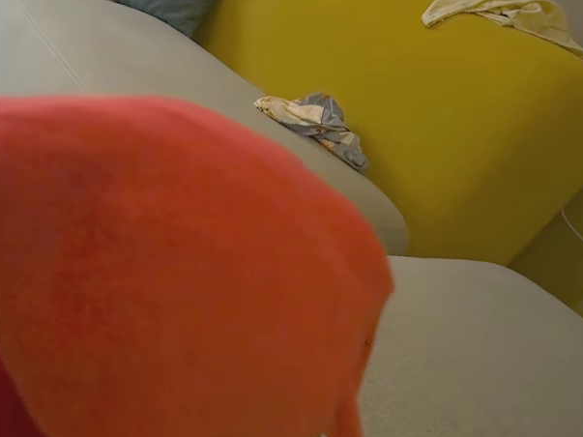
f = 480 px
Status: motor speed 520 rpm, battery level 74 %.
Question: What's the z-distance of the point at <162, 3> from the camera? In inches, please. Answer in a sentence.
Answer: The depth is 50.3 in.

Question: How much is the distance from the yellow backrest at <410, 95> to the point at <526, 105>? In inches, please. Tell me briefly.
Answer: Best guess: 7.3 in.

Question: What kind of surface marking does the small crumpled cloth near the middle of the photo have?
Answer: A multicoloured print

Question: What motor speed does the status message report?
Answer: 520 rpm

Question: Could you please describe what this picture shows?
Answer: The picture shows a large, blurry orange-red object in front of pale, padded-looking surfaces and a yellow panel, with a crumpled patterned cloth near the middle and a pale cloth at the upper right.

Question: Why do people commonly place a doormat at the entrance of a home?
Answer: A doormat allows people to wipe dirt and moisture from their shoes before they enter.

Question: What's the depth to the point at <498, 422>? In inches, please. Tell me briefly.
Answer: Somewhere near 16.4 in.

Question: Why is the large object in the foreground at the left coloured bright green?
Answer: The large object in the foreground is not green; it is orange-red.

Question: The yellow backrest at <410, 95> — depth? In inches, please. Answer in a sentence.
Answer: The camera is 37.8 in from the yellow backrest at <410, 95>.

